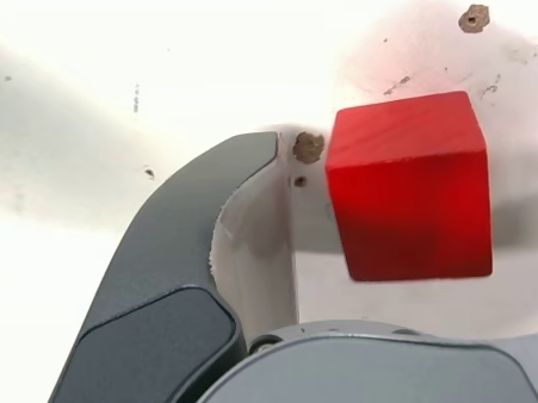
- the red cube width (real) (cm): 4
